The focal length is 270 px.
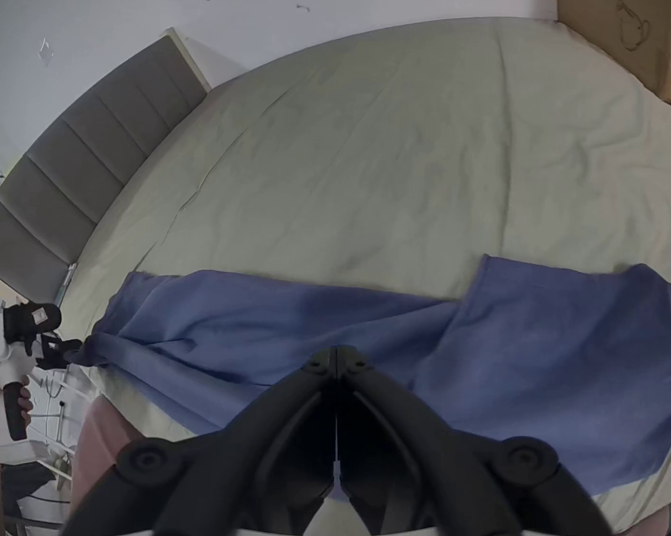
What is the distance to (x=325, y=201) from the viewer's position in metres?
0.31

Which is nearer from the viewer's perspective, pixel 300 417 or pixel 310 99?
pixel 300 417

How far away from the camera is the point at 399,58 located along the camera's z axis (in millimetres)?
477

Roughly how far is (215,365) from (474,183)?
0.31m

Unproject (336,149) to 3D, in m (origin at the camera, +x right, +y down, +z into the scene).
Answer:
(0.001, -0.163, 0.352)

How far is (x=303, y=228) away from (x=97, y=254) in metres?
0.60

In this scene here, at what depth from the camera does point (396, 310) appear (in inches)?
8.26

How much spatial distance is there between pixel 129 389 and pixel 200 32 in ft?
4.24

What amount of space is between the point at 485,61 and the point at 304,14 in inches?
29.15

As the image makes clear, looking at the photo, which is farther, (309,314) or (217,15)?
(217,15)

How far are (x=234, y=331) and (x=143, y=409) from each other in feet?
0.56

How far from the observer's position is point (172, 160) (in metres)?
0.60

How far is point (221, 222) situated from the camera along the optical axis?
0.36m

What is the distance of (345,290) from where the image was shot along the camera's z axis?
231 millimetres

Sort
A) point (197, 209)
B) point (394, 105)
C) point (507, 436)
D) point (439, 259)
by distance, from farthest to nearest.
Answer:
point (197, 209) > point (394, 105) > point (439, 259) > point (507, 436)

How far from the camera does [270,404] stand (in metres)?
0.07

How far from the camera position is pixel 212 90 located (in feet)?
3.20

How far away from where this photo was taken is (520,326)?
0.17m

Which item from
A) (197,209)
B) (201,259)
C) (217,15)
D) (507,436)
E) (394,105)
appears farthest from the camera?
(217,15)

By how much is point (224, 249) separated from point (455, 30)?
81.8 cm

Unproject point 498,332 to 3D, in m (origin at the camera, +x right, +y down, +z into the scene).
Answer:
(0.116, 0.049, 0.170)

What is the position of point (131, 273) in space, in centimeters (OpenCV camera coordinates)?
(-34.8, 2.0, 38.0)

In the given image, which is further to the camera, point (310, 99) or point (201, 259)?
point (310, 99)
